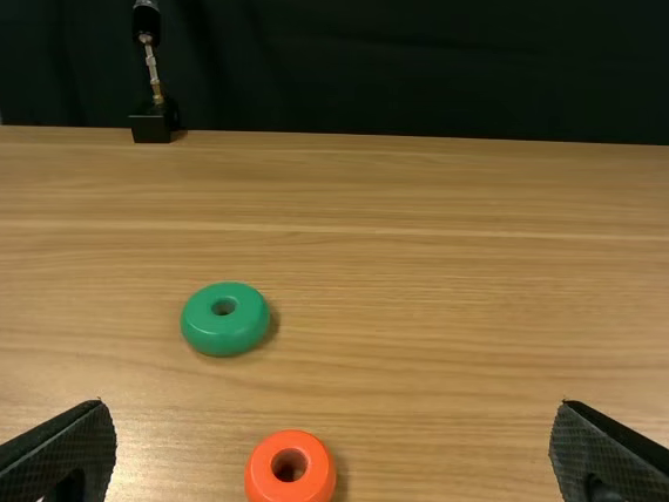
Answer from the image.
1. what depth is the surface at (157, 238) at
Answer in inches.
15.7 inches.
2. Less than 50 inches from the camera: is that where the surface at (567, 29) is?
Yes.
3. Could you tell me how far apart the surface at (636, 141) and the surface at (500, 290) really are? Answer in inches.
19.5 inches.
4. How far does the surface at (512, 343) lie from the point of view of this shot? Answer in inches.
12.1 inches.
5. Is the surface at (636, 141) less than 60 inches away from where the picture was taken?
Yes.
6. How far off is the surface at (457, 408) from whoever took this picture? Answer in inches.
10.4 inches.
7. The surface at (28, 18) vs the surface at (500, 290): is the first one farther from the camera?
Yes.
